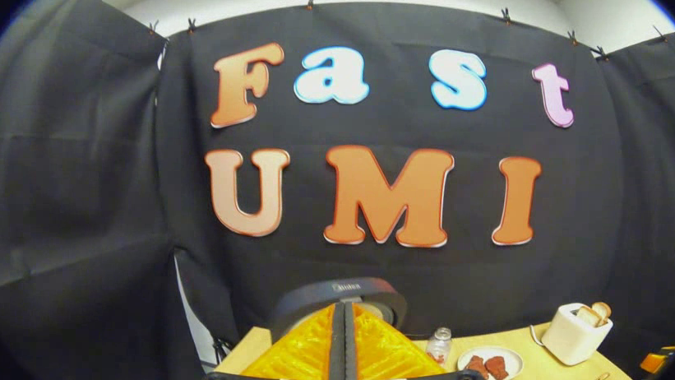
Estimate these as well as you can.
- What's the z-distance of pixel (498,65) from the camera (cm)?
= 64.9
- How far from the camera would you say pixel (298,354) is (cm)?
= 8.9
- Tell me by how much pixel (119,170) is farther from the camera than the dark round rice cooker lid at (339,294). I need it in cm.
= 33.1
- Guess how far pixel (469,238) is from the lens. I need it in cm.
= 69.1
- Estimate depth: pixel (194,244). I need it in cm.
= 86.6
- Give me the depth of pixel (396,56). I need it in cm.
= 69.7
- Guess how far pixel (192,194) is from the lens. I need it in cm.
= 84.5
